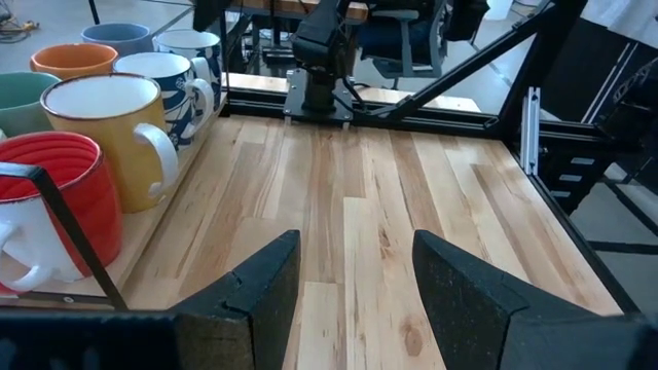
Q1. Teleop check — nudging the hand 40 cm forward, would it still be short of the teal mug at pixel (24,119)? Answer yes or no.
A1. No

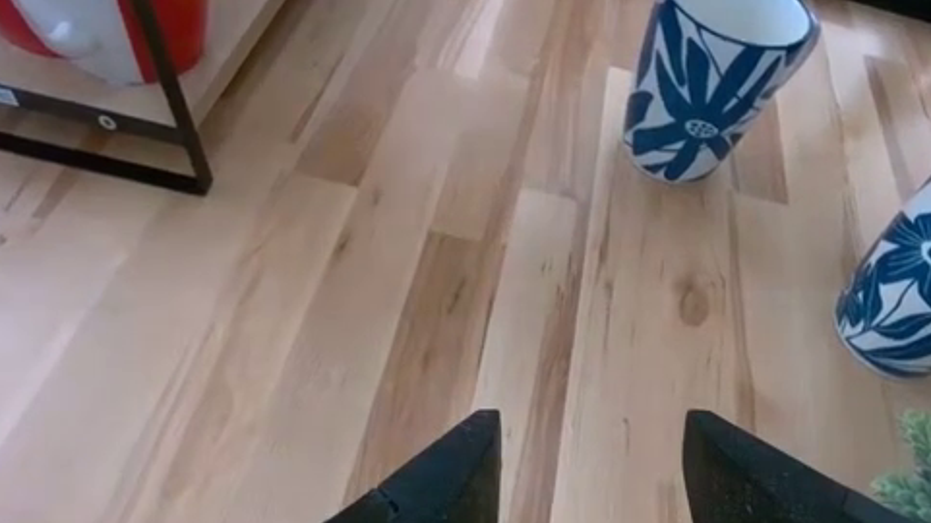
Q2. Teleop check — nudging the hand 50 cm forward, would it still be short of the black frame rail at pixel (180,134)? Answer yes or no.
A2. No

